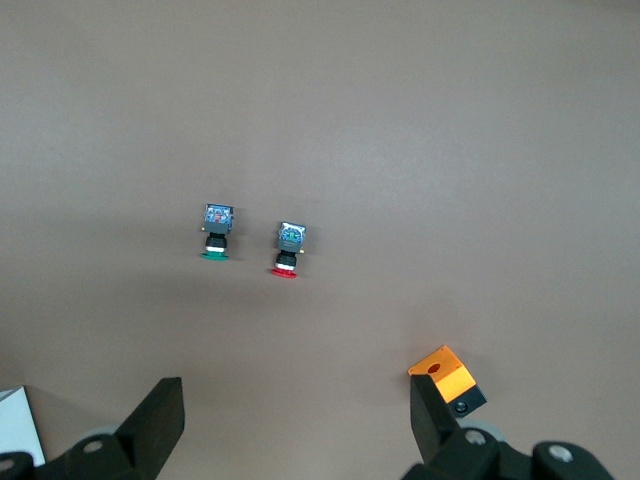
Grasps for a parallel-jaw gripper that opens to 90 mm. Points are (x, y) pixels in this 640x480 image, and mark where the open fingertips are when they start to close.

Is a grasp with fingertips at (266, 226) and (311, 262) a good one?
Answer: Yes

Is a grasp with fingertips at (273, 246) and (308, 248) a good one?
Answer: Yes

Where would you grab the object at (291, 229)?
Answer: [[271, 244], [309, 252]]

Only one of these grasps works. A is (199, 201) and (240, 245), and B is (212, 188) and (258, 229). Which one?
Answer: A

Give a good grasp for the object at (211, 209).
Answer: [[199, 228], [238, 233]]

